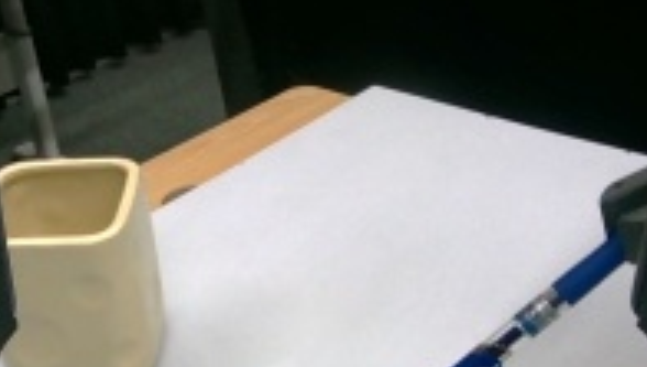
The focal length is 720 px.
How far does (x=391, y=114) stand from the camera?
0.691 metres

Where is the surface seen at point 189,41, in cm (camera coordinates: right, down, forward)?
(-53.5, -56.2, 284.9)

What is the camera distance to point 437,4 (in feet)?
4.196

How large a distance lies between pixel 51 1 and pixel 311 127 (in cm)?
193.8

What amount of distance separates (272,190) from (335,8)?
0.985 metres

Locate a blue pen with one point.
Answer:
[496,352]

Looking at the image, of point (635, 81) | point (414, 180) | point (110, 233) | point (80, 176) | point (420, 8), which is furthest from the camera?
point (420, 8)

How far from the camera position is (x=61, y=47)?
94.06 inches

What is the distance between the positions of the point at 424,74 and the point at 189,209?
2.919ft

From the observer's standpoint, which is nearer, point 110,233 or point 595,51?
point 110,233

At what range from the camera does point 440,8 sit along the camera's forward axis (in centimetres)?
127.2

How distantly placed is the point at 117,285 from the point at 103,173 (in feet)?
0.248

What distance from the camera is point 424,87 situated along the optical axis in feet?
4.493

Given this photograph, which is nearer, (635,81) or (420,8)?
(635,81)

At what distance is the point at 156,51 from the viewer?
2765 millimetres

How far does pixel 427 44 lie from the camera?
133.0 centimetres

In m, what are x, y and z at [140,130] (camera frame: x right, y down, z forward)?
(-0.559, -0.160, 2.159)

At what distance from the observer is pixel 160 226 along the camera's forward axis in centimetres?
52.9
